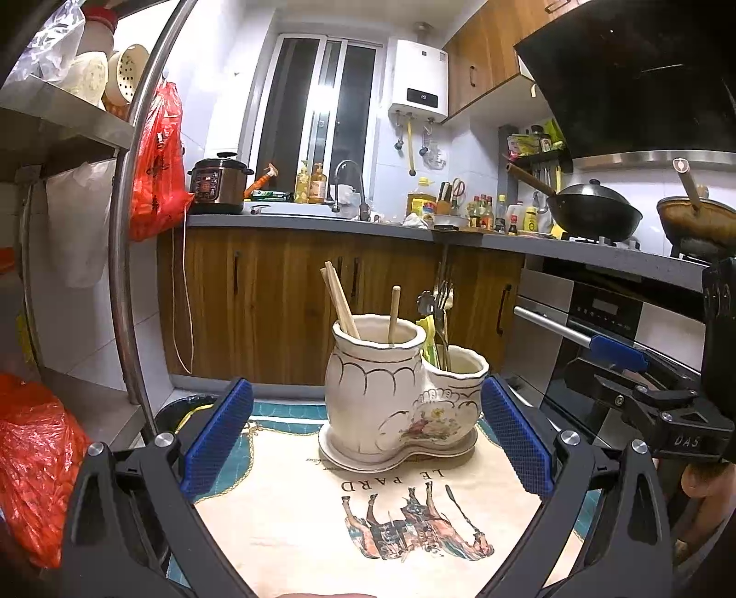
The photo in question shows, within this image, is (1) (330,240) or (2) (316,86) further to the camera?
(2) (316,86)

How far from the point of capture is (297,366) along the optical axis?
3.779 ft

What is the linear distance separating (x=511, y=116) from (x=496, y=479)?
1647mm

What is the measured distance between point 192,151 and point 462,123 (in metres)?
1.507

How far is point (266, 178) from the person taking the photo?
1.513 metres

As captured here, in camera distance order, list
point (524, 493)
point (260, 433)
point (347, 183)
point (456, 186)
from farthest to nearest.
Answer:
point (347, 183) > point (456, 186) > point (260, 433) > point (524, 493)

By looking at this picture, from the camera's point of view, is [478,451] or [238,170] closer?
[478,451]

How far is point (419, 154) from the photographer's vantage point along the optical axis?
5.076 ft

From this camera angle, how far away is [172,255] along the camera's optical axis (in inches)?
36.81

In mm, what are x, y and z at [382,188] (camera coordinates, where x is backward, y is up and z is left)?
(-1575, 670, -107)

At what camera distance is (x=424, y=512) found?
0.673 ft

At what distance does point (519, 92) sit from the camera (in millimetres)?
889

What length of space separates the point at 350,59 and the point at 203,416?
2.220 metres

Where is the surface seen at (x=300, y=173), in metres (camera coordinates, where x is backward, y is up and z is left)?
(-1.517, 0.755, 0.377)

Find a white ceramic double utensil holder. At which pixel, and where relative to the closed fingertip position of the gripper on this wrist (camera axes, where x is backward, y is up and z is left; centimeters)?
(391,400), offset (-9.5, -4.7, -2.3)

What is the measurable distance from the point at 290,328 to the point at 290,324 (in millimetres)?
14

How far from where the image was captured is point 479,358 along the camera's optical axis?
29.4cm

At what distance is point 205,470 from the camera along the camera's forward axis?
6.7 cm
